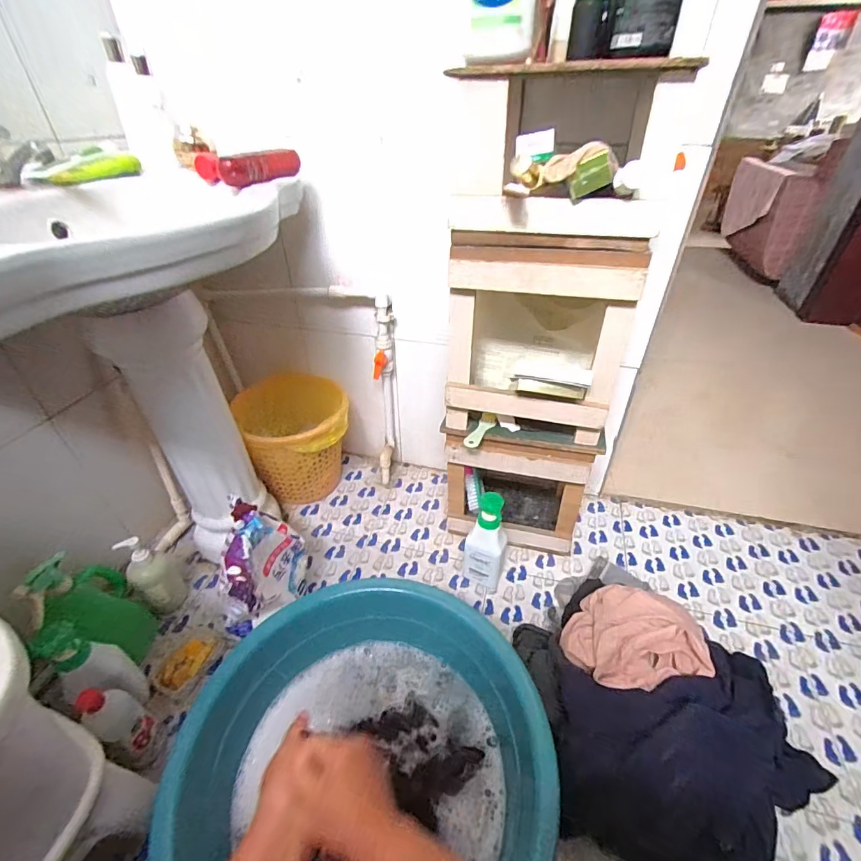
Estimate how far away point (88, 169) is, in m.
0.647
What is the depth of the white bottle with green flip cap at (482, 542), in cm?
88.9
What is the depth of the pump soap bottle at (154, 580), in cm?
84.8
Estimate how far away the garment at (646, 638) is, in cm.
73.8
